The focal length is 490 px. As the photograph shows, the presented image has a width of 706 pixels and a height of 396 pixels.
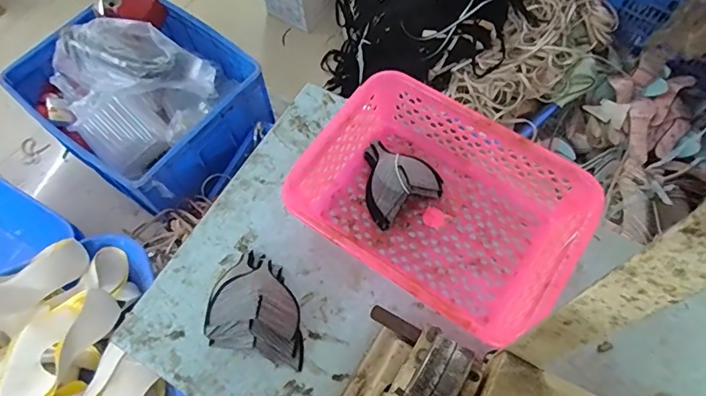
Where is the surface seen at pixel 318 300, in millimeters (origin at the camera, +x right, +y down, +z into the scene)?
(-48, 143, 678)

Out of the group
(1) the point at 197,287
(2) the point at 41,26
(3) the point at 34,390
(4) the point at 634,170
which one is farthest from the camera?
(2) the point at 41,26

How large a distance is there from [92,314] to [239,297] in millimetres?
617

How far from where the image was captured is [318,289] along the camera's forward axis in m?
0.686

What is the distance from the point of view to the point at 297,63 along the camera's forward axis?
2019mm

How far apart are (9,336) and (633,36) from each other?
1.977m

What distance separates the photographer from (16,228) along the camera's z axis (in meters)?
1.595

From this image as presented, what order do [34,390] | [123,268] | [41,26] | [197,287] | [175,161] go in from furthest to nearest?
[41,26] > [175,161] > [123,268] > [34,390] > [197,287]

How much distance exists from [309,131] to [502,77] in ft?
3.182

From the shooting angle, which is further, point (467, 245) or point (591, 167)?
point (591, 167)

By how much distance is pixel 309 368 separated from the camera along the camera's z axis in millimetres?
645

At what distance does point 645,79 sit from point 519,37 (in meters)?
0.440

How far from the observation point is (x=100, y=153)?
137.9cm

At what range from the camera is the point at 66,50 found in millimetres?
1365

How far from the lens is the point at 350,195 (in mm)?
746

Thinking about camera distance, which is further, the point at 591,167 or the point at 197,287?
the point at 591,167

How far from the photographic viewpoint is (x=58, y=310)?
3.465 ft

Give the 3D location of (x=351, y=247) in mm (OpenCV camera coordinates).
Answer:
(-1, 61, 608)

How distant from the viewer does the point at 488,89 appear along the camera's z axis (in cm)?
155.3

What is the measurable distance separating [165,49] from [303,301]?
963 millimetres

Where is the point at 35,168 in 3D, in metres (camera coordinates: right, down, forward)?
(-1.165, -0.109, 1.791)

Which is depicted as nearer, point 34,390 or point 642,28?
point 34,390

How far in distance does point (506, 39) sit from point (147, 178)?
1168 millimetres
